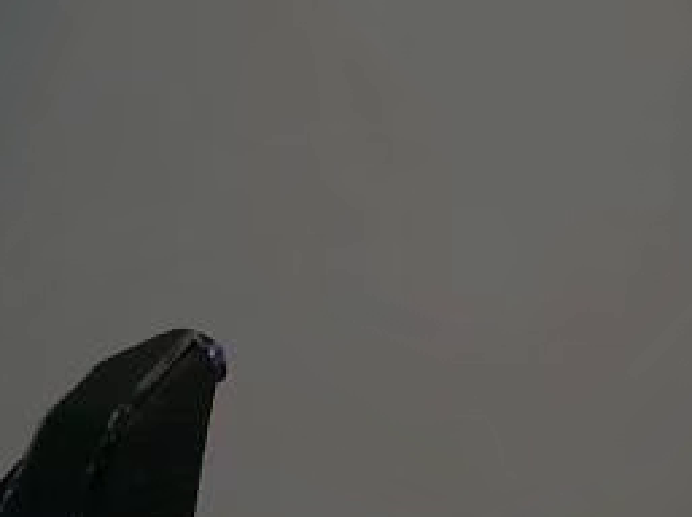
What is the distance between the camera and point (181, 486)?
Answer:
The camera is 10.6 centimeters from point (181, 486).
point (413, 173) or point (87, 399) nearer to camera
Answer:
The closer one is point (87, 399).
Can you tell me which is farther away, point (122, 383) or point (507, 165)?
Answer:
Point (507, 165), I'd say.
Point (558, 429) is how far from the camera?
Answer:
Its depth is about 34.2 centimeters.
